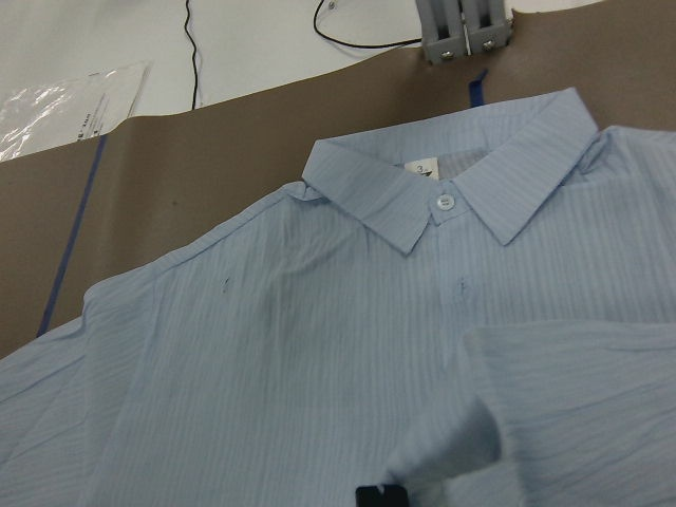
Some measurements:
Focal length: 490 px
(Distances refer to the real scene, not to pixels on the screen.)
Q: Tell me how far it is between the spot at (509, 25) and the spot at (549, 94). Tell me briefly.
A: I'd say 6.7 cm.
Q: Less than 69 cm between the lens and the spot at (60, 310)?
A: yes
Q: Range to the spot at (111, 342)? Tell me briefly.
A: The depth is 40.2 cm.
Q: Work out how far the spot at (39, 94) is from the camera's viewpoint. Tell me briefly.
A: 84.1 cm, roughly.
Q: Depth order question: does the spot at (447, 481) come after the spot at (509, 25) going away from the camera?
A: no
